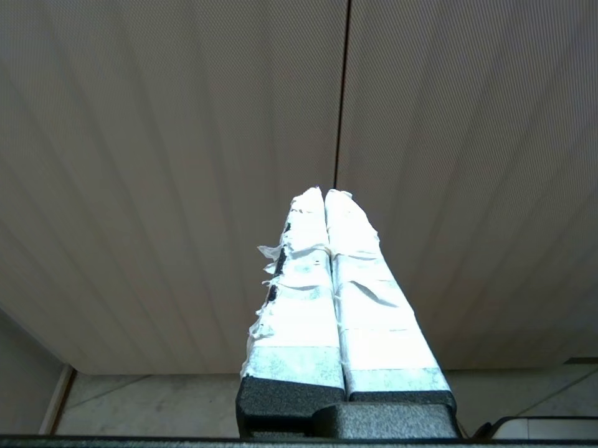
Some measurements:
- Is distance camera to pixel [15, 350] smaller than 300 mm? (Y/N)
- N
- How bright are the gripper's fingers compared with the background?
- Much brighter, nearly overexposed
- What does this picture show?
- A robot gripper with two fingers wrapped in ragged white tape points toward a beige ribbed surface split by a narrow dark gap, with a pale floor along the bottom.
